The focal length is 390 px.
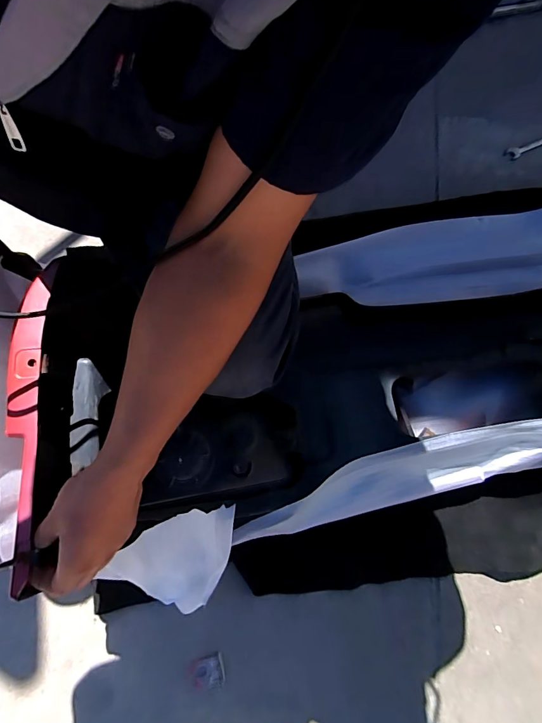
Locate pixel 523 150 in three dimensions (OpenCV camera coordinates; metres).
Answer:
(0.492, -0.413, 0.771)

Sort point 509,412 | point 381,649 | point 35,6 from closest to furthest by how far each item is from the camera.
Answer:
point 35,6
point 381,649
point 509,412

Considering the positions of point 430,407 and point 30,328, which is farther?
point 430,407

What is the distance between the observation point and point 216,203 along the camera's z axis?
0.844 feet

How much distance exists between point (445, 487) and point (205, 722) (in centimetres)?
45.9

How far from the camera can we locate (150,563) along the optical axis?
17.79 inches

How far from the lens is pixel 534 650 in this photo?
1.807 ft

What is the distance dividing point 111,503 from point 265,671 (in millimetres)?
391

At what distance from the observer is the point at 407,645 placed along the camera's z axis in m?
0.549

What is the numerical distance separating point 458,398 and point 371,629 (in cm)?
36.2

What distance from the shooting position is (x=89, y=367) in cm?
46.6

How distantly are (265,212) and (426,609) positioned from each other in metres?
0.593

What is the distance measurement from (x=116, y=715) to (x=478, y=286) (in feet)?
2.743

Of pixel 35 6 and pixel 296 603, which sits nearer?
pixel 35 6

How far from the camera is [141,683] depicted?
53.9 cm

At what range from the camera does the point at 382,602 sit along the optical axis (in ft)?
1.851

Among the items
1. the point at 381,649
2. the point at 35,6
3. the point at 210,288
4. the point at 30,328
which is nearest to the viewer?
the point at 35,6

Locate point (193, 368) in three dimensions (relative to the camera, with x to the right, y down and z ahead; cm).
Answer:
(-6.3, 0.5, 31.8)

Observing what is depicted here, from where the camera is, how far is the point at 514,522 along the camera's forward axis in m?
0.598

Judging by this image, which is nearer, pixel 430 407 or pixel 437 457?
pixel 437 457

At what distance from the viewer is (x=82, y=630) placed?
1.829 ft

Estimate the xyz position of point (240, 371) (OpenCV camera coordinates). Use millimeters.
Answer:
(-30, 9, 375)

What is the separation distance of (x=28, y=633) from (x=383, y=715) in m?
0.499
